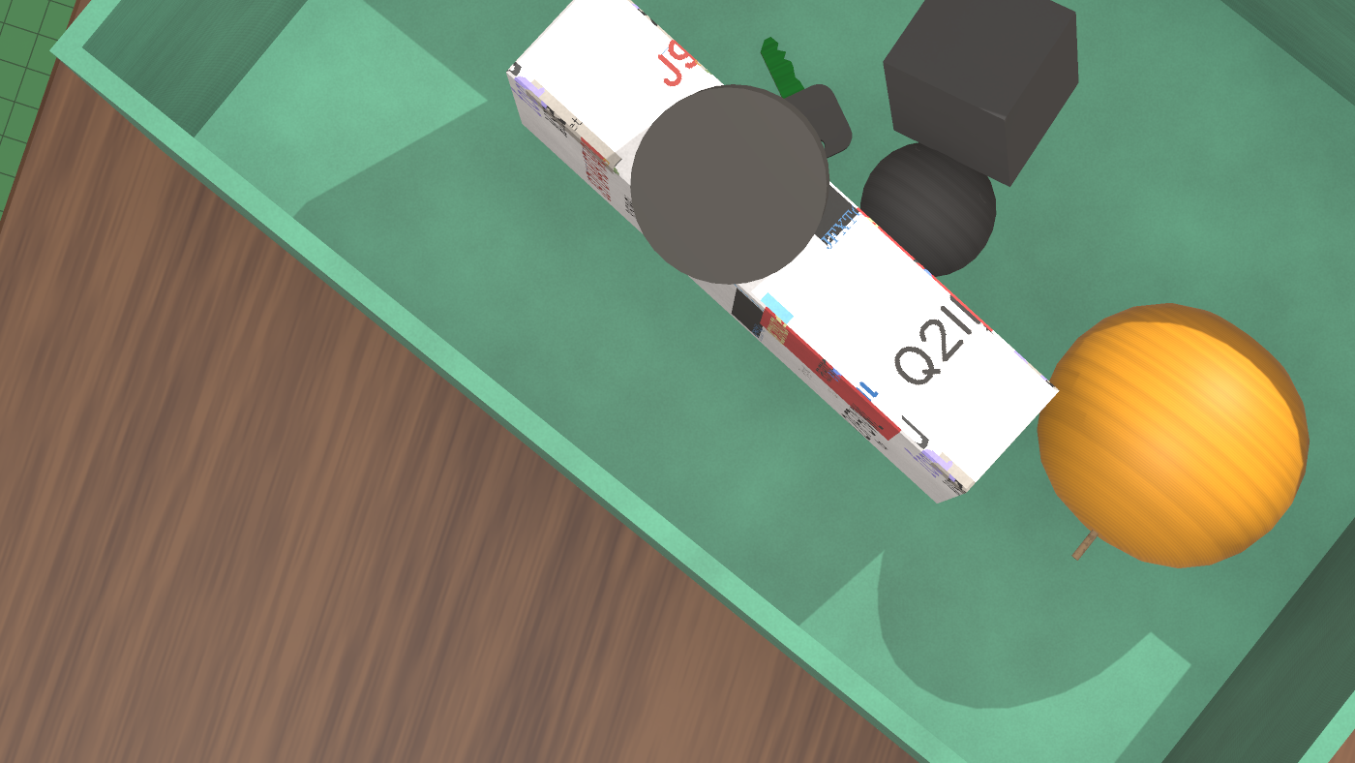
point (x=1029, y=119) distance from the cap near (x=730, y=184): 4.5 inches
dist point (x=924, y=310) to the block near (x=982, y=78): 3.0 inches
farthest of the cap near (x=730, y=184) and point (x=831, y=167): point (x=831, y=167)
